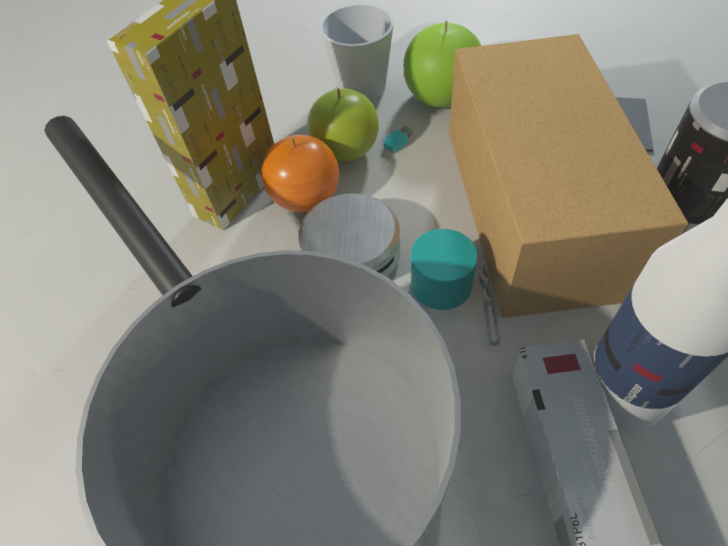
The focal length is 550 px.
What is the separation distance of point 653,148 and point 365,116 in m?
0.281

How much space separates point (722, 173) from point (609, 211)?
3.78 inches

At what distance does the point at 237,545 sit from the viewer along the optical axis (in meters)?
0.353

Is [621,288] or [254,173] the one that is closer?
[621,288]

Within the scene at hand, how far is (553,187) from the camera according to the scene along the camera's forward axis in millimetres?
385

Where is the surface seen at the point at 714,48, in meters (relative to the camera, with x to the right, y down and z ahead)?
(0.390, -0.250, 0.613)

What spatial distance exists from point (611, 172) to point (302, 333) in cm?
25.4

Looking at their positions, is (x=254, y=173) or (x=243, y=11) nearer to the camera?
(x=254, y=173)

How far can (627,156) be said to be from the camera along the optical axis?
1.300ft

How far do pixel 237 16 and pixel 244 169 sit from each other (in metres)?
0.131

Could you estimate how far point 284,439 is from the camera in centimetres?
39.0

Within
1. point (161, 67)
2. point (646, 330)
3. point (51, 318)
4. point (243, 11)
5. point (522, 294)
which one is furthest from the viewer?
point (243, 11)

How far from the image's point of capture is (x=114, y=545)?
26.4 cm

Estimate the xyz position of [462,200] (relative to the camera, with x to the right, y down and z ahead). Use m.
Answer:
(0.092, -0.067, 0.512)

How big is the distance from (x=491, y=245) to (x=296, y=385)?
189mm

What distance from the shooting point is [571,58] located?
465 millimetres

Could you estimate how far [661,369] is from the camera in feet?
1.014

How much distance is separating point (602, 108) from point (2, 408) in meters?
0.518

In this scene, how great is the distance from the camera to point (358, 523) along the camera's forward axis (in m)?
0.356

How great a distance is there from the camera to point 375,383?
1.345 feet

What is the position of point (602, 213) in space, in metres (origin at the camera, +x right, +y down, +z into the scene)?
(0.160, -0.040, 0.368)

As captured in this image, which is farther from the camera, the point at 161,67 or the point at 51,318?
the point at 51,318

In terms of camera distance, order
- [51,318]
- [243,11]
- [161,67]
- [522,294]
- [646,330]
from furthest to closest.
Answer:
[243,11], [51,318], [522,294], [161,67], [646,330]
